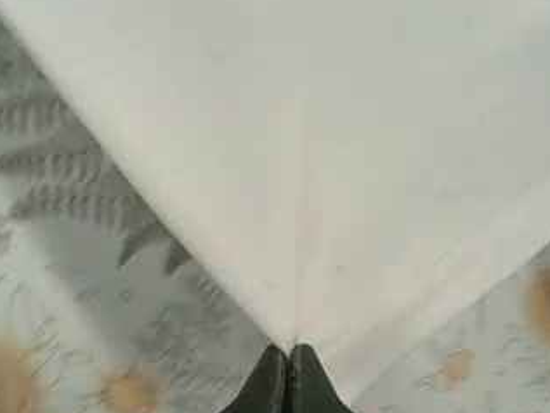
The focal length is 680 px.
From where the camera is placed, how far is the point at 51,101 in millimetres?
284

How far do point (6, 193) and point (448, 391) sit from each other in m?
0.206

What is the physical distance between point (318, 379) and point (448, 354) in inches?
8.03

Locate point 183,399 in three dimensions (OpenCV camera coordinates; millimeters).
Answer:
(-36, 77, 266)

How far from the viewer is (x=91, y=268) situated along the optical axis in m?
0.270

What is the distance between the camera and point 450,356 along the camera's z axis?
0.306 m

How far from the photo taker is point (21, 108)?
0.279 meters

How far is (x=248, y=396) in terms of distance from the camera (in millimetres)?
109

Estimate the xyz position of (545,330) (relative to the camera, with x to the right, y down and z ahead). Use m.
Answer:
(0.132, 0.061, 0.325)

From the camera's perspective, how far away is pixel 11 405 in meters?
0.248

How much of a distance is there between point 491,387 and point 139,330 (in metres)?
0.163

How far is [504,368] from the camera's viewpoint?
1.025 feet

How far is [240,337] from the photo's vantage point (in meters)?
0.280

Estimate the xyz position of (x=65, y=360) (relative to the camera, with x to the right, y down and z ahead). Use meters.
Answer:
(-0.080, 0.059, 0.258)

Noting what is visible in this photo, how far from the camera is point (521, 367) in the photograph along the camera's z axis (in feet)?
1.035

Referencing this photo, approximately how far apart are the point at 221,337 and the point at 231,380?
0.060 ft
